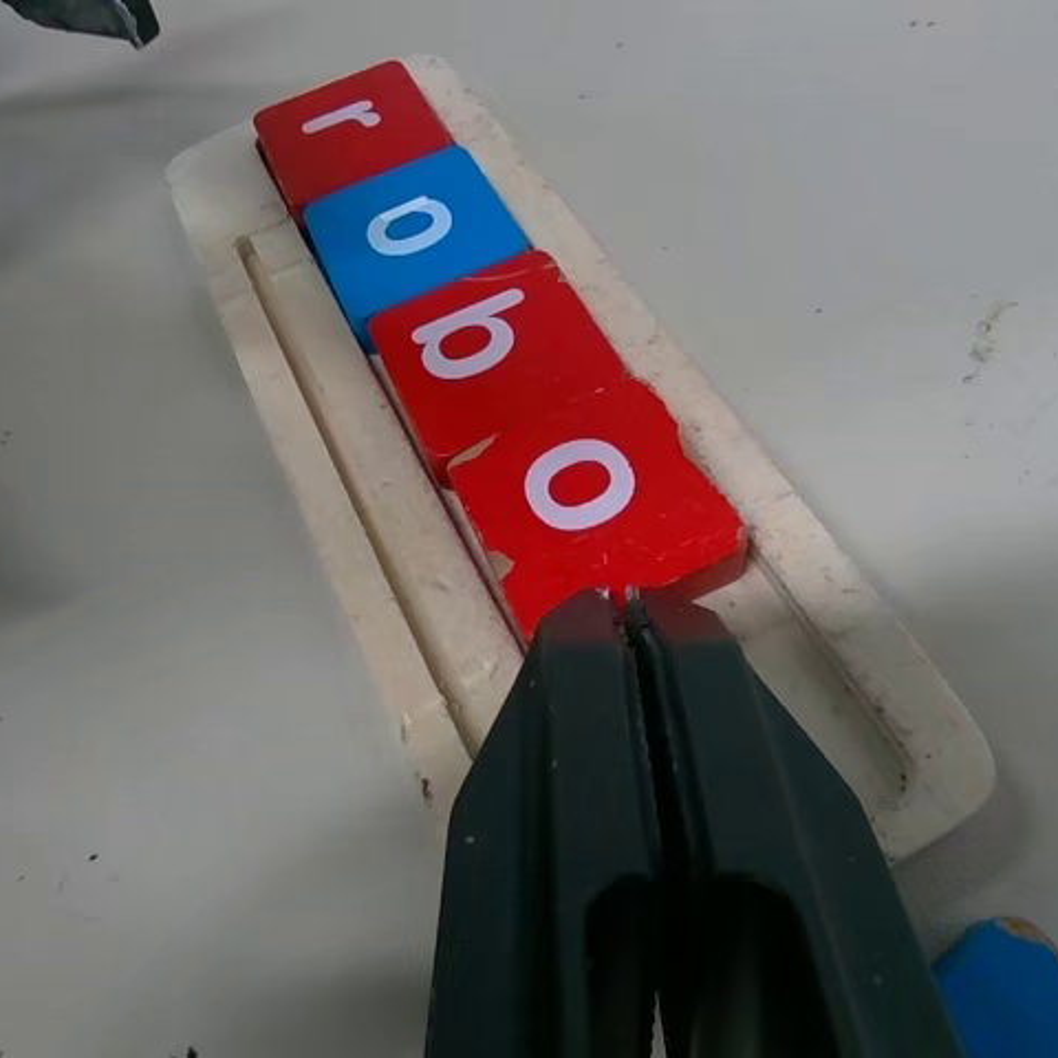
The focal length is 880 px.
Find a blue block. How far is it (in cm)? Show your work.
Location: (413, 230)
Edges: (330, 282), (487, 183)
Apparent size = sqrt((487 - 330)**2 + (282 - 183)**2) = 186 px
Physical size ~ 3.0 cm
Depth = focal length * physical size / apparent size = 880 * 3.0 / 186 = 14.2 cm
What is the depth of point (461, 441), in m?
0.12
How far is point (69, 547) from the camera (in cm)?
13.0
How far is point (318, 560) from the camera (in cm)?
12.3
